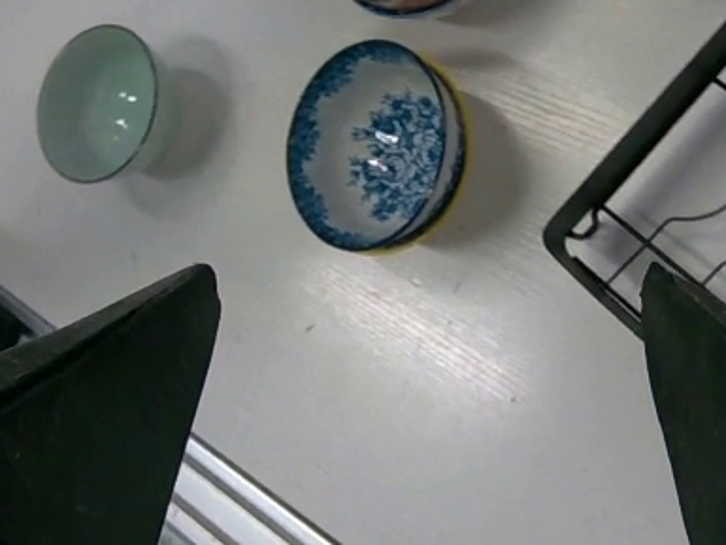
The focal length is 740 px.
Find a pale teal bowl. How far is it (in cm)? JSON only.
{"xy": [104, 112], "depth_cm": 55.2}
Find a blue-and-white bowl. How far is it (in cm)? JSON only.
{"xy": [368, 140], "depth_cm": 46.5}
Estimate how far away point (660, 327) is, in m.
0.135
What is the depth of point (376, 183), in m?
0.459
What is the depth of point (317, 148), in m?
0.456
